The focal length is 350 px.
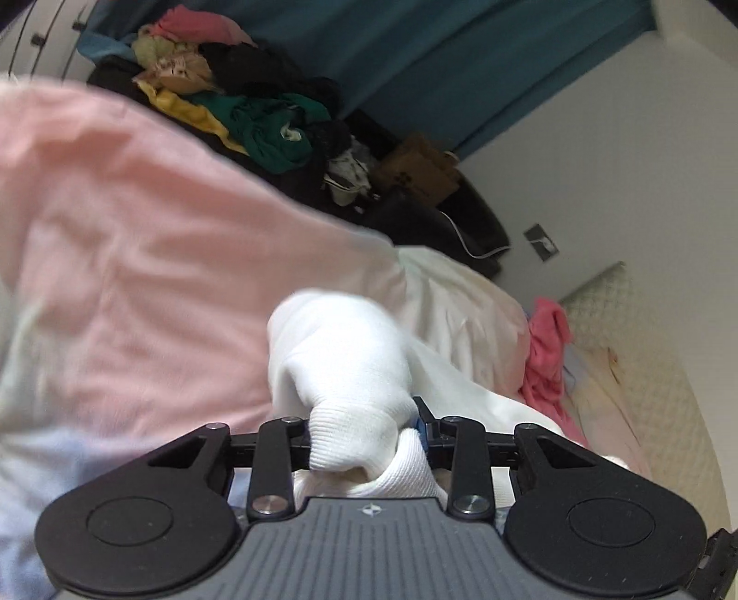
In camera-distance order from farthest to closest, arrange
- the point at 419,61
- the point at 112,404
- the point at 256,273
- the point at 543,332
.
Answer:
the point at 419,61 > the point at 543,332 > the point at 256,273 > the point at 112,404

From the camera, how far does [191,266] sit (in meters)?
0.21

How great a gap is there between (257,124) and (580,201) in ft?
4.17

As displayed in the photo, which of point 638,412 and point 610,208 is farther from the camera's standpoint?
point 610,208

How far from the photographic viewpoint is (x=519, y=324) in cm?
58.8

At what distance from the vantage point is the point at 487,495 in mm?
64

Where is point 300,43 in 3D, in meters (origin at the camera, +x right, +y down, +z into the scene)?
(-0.253, -0.984, 0.903)

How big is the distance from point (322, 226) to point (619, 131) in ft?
5.29

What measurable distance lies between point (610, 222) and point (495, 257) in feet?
1.74

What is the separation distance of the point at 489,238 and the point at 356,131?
0.70 m

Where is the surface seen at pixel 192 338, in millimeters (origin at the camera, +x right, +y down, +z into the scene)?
(-112, 10, 195)

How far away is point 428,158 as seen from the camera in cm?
122.1

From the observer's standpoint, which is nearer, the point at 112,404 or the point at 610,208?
the point at 112,404

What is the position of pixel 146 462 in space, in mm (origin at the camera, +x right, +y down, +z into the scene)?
(-56, 35, 67)

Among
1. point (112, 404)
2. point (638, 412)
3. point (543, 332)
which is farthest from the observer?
point (638, 412)

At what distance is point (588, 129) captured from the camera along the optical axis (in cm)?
119.2

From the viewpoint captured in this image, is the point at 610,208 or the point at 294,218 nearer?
the point at 294,218

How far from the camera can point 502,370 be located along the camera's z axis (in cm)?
53.7

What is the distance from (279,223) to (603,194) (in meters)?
1.44

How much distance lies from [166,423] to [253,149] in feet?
2.38

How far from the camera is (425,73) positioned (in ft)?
3.74

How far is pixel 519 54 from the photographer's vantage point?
1.10 metres

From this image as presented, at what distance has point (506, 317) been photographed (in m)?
0.57
